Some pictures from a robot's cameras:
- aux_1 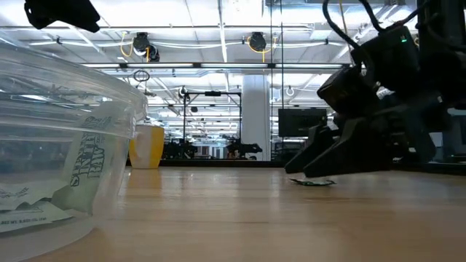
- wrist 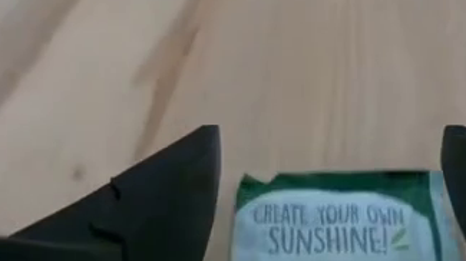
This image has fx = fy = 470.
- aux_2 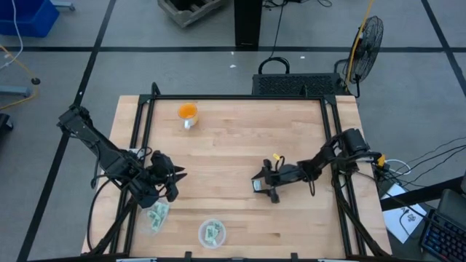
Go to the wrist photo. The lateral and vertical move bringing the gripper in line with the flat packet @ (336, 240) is 0.002 meters right and 0.022 meters down.
